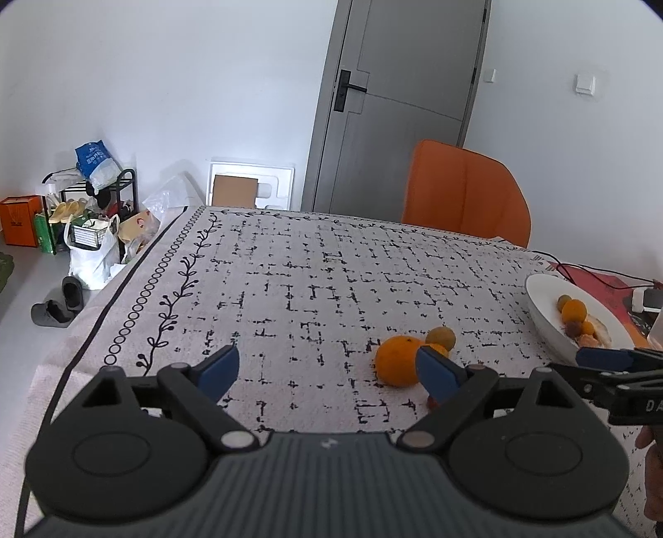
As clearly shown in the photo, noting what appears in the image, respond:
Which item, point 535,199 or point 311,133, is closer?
point 535,199

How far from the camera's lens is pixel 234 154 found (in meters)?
1.520

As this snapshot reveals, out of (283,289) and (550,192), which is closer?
(283,289)

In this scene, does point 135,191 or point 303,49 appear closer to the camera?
point 303,49

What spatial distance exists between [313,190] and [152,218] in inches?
35.49

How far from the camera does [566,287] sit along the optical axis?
37.1 cm

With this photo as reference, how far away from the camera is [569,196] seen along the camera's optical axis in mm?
886

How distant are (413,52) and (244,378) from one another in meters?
1.776

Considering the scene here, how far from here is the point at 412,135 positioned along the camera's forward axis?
156.7 centimetres

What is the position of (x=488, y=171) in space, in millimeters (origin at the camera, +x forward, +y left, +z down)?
(804, -482, -317)

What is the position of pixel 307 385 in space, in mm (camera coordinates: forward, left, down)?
(211, 16, 78)

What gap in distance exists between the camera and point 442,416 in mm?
68

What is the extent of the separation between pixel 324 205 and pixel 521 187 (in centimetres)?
106.6

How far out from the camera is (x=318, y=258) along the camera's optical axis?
373mm

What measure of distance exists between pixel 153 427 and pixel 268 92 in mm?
1665

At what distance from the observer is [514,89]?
1.120m

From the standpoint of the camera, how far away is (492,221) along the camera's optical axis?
828mm
